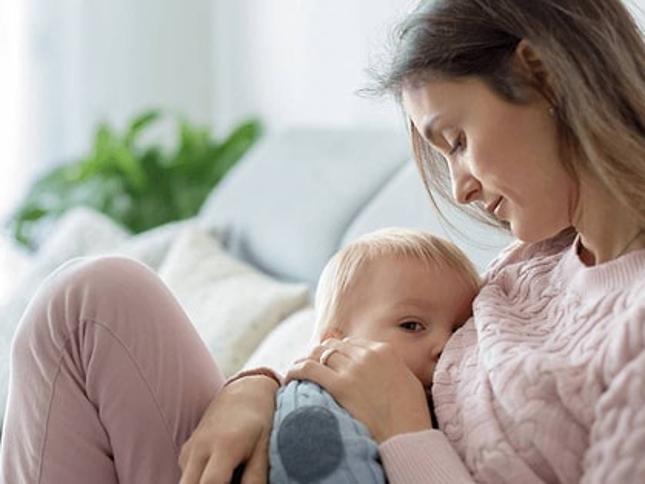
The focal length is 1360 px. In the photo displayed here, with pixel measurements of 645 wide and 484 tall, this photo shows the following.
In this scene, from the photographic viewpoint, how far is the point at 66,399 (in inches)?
61.5

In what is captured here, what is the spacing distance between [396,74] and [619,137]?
28 cm

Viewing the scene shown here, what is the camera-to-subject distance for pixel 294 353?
2063mm

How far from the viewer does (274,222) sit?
273 cm

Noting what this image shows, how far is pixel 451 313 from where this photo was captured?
164 cm

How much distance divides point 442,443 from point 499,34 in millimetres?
421

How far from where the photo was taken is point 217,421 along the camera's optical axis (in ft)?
4.84

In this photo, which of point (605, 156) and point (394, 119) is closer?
point (605, 156)

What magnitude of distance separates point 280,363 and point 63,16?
250cm

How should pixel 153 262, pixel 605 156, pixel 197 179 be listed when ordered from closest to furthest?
pixel 605 156, pixel 153 262, pixel 197 179

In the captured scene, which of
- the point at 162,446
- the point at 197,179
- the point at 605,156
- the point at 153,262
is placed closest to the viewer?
the point at 605,156

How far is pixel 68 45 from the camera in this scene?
170 inches

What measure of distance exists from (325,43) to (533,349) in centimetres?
226

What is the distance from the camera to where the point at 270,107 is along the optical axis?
405cm

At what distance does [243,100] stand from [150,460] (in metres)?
2.84

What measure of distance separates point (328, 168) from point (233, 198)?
309 mm

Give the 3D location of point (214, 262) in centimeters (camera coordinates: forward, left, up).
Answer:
(266, 21, -4)

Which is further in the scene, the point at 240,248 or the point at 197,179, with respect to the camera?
the point at 197,179

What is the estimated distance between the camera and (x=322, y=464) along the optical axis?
1.37m

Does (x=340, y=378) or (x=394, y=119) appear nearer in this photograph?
(x=340, y=378)

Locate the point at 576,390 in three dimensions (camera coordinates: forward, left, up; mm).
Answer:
(1265, -237, -139)

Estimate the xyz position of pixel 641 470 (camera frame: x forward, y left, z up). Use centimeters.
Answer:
(116, -27, -20)

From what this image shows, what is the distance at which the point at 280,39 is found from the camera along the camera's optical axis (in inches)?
153
